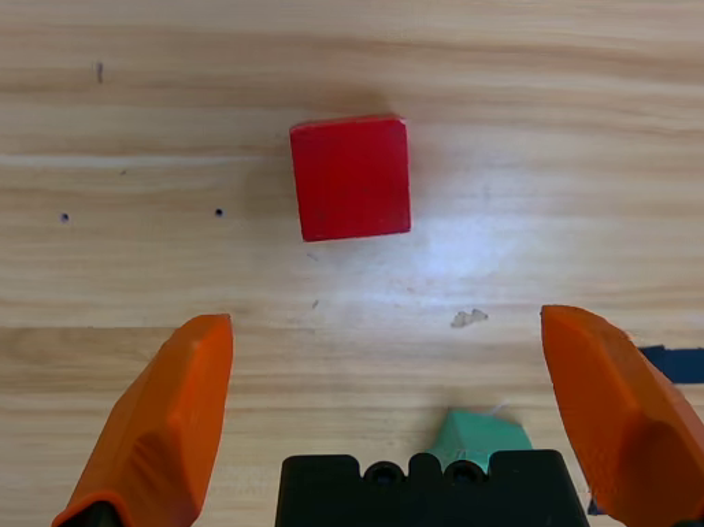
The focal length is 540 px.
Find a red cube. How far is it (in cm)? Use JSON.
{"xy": [351, 162], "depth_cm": 18.6}
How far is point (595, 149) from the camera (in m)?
0.23
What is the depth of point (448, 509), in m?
0.07
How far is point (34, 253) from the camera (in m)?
0.24
